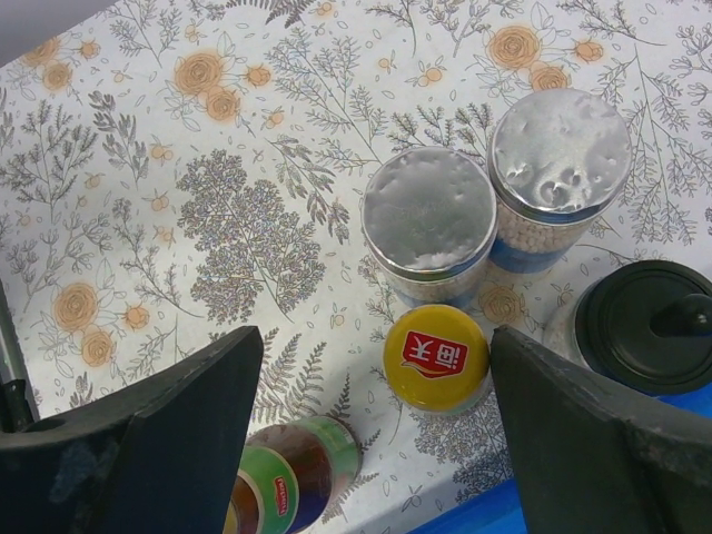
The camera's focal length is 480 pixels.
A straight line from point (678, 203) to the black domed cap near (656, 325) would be 6.6 inches long.
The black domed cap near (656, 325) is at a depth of 7.9 inches.
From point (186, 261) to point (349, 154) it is 6.0 inches.
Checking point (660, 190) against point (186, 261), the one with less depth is point (660, 190).
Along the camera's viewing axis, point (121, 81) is 17.2 inches out.
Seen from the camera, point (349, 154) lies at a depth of 14.9 inches.
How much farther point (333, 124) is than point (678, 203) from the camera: 2.6 inches.
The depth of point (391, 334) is 6.0 inches.
